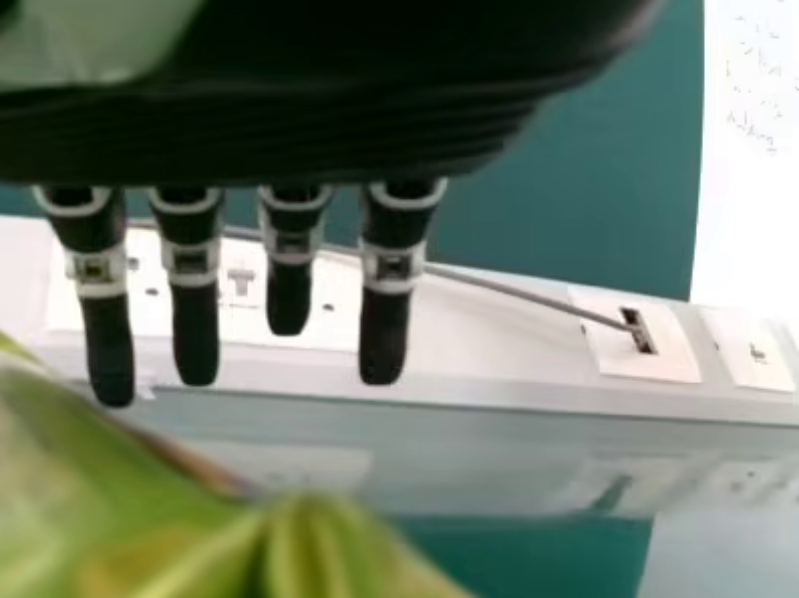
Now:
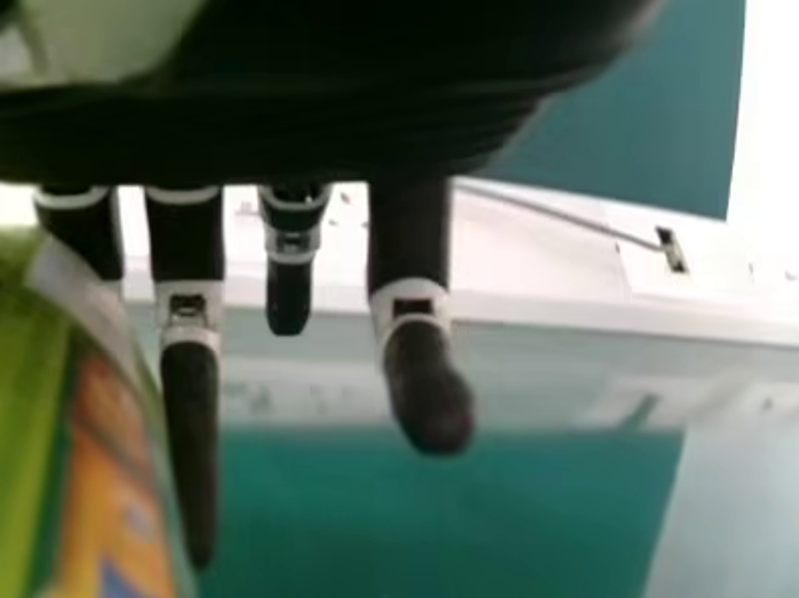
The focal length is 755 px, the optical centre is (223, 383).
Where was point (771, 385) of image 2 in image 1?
[743, 465]
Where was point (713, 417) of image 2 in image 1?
[685, 497]
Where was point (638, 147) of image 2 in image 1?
[603, 231]
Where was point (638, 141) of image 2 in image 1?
[603, 225]
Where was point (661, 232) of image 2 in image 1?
[626, 313]
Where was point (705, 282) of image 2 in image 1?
[673, 362]
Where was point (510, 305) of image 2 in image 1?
[477, 387]
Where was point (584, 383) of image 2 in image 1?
[555, 464]
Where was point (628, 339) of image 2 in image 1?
[597, 421]
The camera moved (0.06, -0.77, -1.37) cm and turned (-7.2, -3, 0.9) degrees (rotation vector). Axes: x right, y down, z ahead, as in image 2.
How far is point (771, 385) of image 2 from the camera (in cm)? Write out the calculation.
Match in image 1: (743, 465)
Lens distortion: too large to triangulate
Depth ≈ 46.1 cm
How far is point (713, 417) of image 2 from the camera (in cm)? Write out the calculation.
Match in image 1: (685, 497)
Lens distortion: too large to triangulate
Depth ≈ 40.6 cm
